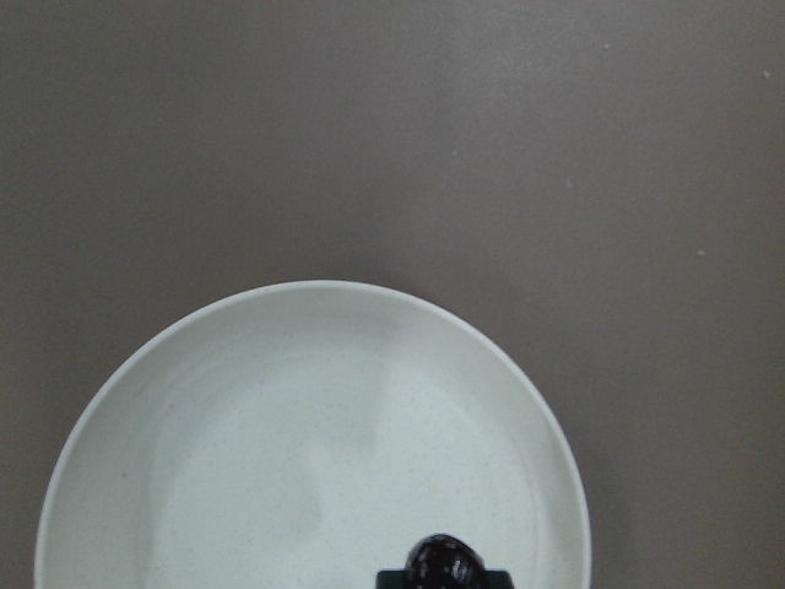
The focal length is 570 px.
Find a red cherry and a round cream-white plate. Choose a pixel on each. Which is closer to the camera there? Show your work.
Red cherry: at (444, 562), depth ≈ 13.8 cm
Round cream-white plate: at (247, 466), depth ≈ 22.8 cm
Comparison: 13.8 < 22.8
Closer to the camera: red cherry
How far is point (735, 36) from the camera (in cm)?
27.0
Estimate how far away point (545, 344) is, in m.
0.249
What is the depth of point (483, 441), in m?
0.235
